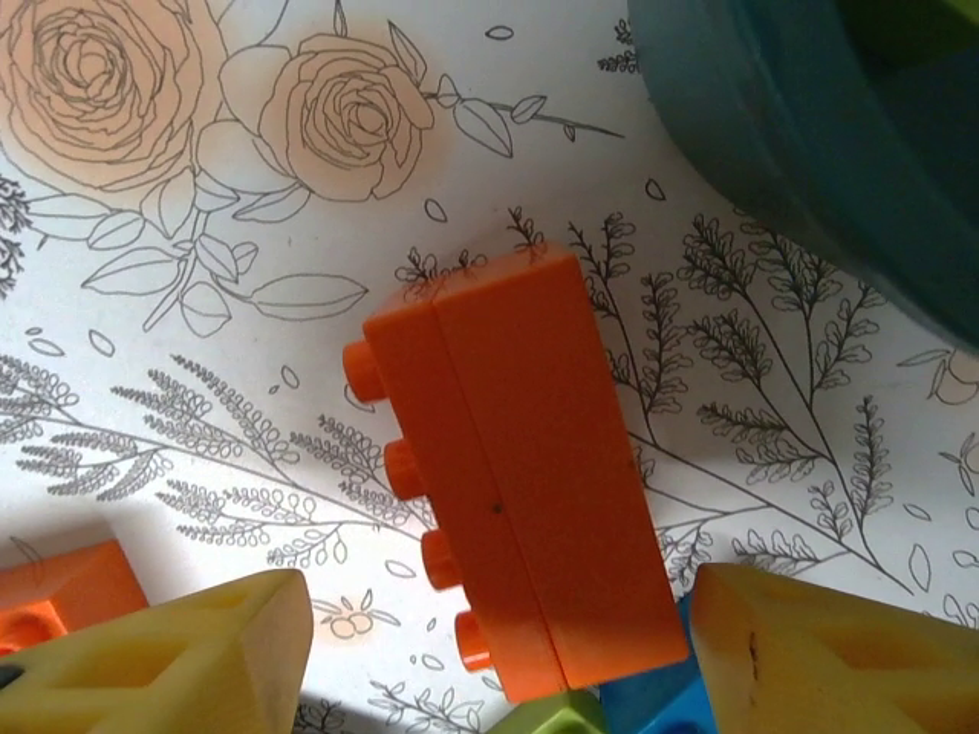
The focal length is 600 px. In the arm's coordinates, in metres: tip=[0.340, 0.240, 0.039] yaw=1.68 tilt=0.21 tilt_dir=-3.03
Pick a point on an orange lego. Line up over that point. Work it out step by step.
Orange lego: at (513, 505)
Going straight down, the gripper lands at: (501, 594)
Offset right in the image ≈ 0.002 m
Offset up in the image ≈ 0.019 m
Image right, in the arm's axes = (cos(yaw), sin(yaw)) = (cos(1.68), sin(1.68)) = (-0.109, 0.994)
Image up, in the arm's axes = (-sin(yaw), cos(yaw)) = (-0.994, -0.109)
Move = offset right · image right + offset up · image up = 0.002 · (-0.109, 0.994) + 0.019 · (-0.994, -0.109) = (-0.019, 0.000) m
Goal = tip + move = (0.340, 0.240) + (-0.019, 0.000) = (0.321, 0.240) m
Length of the move = √((-0.019)² + 0.000²) = 0.019 m
Lined up before moving (within 0.02 m)? 0.019 < 0.02, so yes
